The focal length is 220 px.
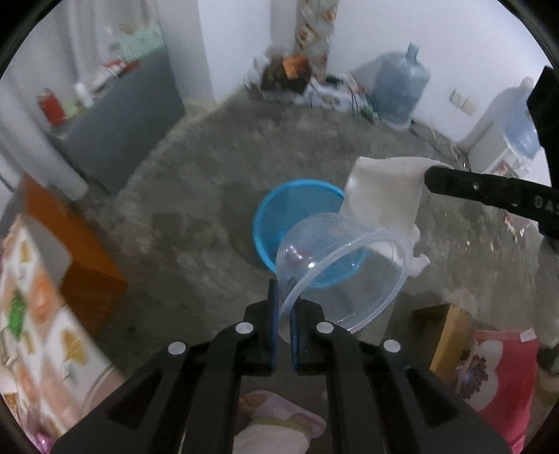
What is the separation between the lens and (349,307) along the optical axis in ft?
0.51

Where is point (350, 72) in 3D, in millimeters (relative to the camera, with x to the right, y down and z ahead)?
(396, -921, 913)

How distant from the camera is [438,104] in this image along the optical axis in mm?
793

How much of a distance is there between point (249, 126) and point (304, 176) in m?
0.36

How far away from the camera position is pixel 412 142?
88.1cm

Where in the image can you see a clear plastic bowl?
[344, 271]

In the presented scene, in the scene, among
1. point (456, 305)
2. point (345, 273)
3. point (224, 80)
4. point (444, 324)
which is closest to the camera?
point (345, 273)

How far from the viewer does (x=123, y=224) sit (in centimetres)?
66.0

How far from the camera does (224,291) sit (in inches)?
23.55

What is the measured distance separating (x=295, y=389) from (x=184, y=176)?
0.82m

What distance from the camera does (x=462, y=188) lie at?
9.5 centimetres

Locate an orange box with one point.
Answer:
(77, 251)

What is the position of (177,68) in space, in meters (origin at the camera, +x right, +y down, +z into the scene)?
(-0.486, -0.793, 0.704)

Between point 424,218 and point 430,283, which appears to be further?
point 424,218

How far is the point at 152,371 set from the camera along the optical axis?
0.05 m

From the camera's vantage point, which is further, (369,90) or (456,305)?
(369,90)

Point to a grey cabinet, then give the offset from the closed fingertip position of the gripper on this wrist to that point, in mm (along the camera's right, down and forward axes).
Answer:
(115,119), offset (-598, -459, 395)

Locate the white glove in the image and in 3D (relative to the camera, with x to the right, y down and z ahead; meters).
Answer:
[384, 189], at (0.088, -0.039, 0.163)

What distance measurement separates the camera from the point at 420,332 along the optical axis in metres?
0.56

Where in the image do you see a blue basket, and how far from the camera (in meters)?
(280,210), 0.518 meters

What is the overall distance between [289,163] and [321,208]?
1.044 feet

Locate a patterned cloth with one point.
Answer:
[31,297]

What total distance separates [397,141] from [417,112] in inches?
14.03
